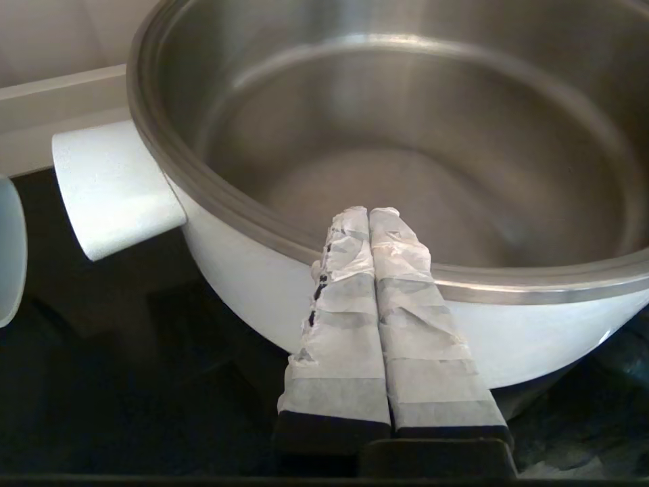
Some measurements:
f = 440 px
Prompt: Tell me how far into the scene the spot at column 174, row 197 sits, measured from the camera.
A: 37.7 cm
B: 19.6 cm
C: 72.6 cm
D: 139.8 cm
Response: B

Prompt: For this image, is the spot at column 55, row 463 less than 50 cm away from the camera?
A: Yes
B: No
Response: A

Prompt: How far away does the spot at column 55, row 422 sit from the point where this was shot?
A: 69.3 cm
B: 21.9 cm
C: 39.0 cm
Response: B

